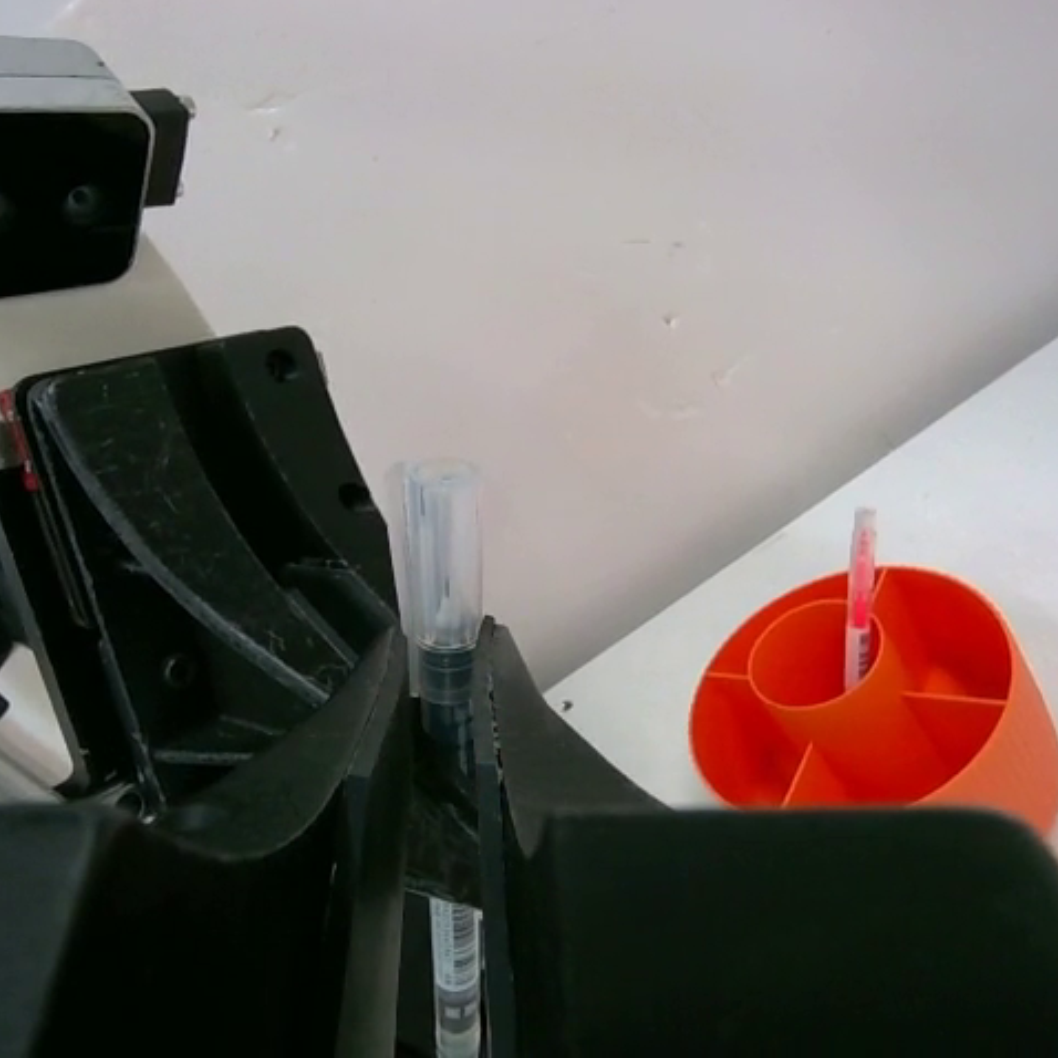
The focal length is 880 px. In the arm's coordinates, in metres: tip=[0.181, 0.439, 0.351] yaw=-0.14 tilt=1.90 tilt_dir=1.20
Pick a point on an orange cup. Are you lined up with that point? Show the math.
Orange cup: pixel (946, 724)
Spot straight below the gripper: (449, 645)
Offset right in the image ≈ 0.078 m
Offset up in the image ≈ 0.158 m (measured parallel to the ground, though from here the point appears below the landing spot)
Image right, in the arm's axes = (cos(yaw), sin(yaw)) = (cos(-0.14), sin(-0.14)) = (0.990, -0.140)
Image up, in the arm's axes = (-sin(yaw), cos(yaw)) = (0.140, 0.990)
Move = offset right × image right + offset up × image up = 0.078 × (0.990, -0.140) + 0.158 × (0.140, 0.990) = (0.099, 0.145) m
Target = tip + move = (0.181, 0.439) + (0.099, 0.145) = (0.280, 0.584) m
Distance to move = √(0.099² + 0.145²) = 0.176 m
Lined up (within 0.02 m)? 0.176 ≥ 0.02, so no
